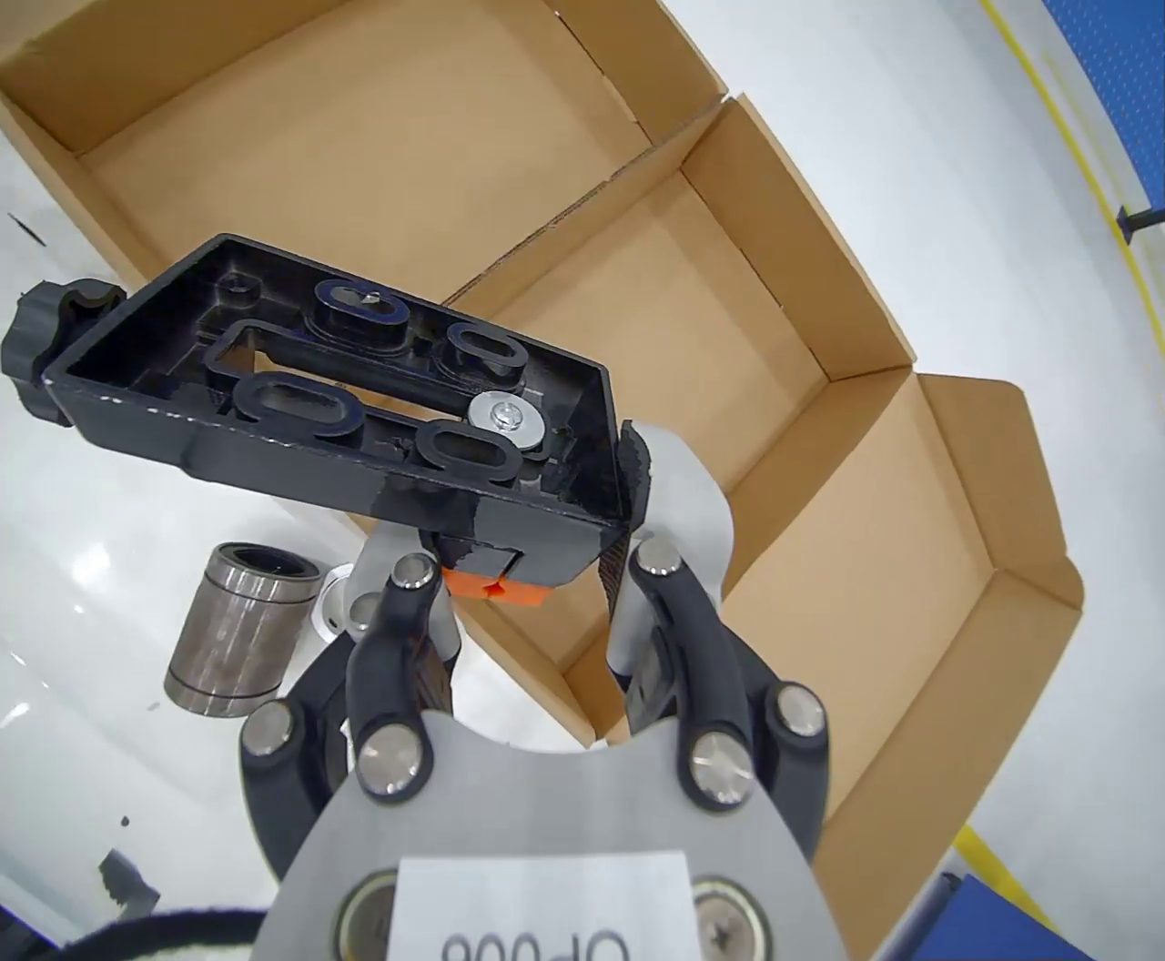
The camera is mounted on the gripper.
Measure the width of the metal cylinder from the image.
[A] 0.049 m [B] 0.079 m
A
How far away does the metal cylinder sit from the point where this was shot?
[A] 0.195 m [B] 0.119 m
A
